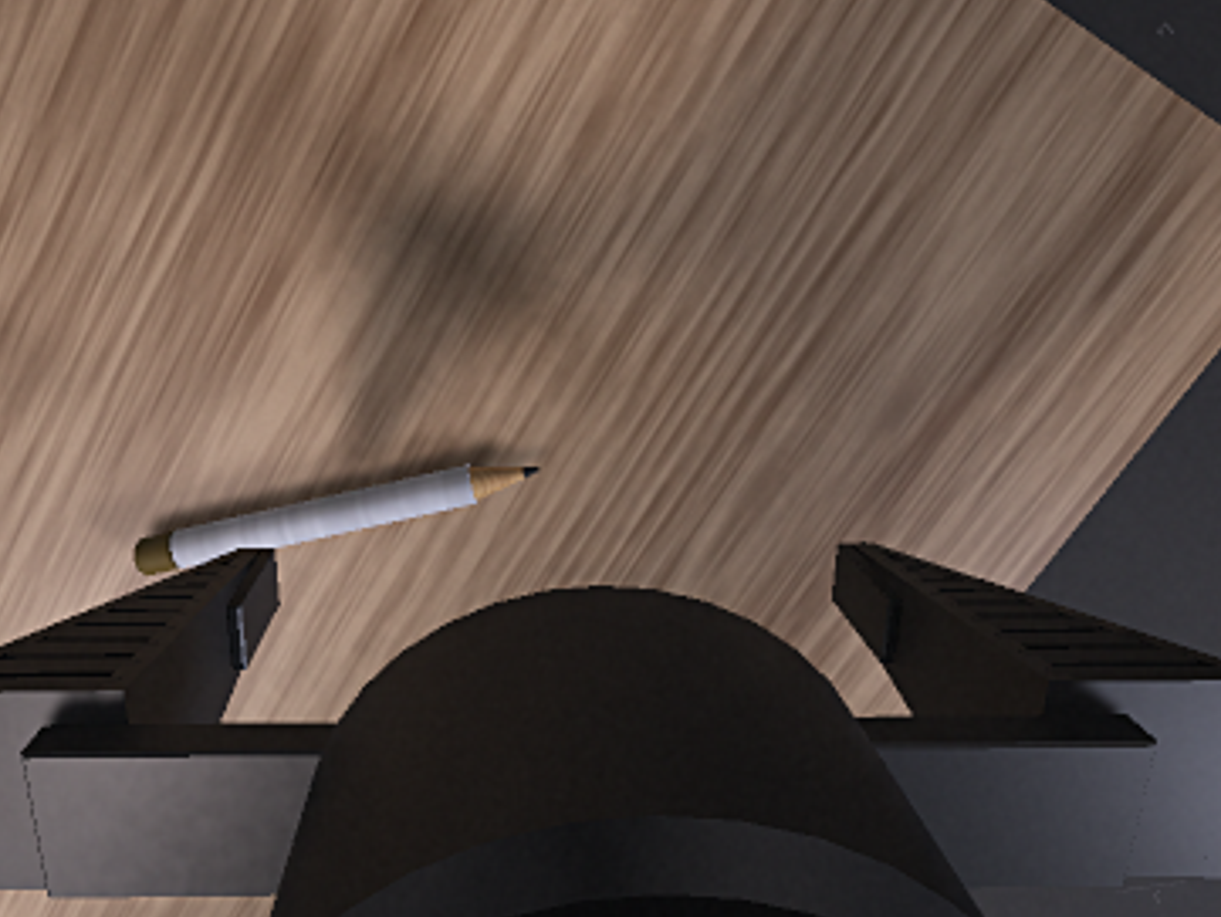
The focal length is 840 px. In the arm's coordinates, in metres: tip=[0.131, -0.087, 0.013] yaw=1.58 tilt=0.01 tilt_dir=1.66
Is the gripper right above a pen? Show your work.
Pen: at (323, 516)
Going straight down, the gripper lands at: (546, 509)
Offset right in the picture ≈ -0.049 m
Offset up in the picture ≈ 0.003 m
Picture right, in the arm's axes = (cos(yaw), sin(yaw)) = (cos(1.58), sin(1.58)) = (-0.009, 1.000)
Picture up, in the arm's axes = (-sin(yaw), cos(yaw)) = (-1.000, -0.009)
Move = offset right × picture right + offset up × picture up = -0.049 × (-0.009, 1.000) + 0.003 × (-1.000, -0.009) = (-0.003, -0.049) m
New position = tip + move = (0.131, -0.087) + (-0.003, -0.049) = (0.128, -0.136) m
Distance to move = √((-0.003)² + (-0.049)²) = 0.049 m
Lined up (within 0.02 m)? 0.049 ≥ 0.02, so no
